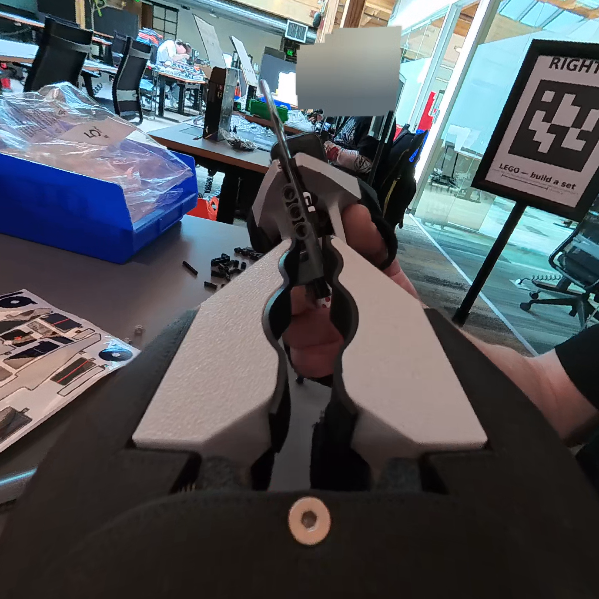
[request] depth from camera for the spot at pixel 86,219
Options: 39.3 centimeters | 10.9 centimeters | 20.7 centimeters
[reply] 39.3 centimeters
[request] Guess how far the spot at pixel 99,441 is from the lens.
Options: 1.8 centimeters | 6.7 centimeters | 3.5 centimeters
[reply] 6.7 centimeters
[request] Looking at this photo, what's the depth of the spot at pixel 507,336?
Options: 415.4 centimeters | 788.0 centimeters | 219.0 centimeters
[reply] 219.0 centimeters
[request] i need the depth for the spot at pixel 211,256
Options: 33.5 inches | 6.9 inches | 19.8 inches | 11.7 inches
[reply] 19.8 inches
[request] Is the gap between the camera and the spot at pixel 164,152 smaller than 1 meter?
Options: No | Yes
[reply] Yes
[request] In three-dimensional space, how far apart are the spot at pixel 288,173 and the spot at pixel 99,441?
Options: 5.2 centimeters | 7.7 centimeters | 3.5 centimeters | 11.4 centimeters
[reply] 11.4 centimeters
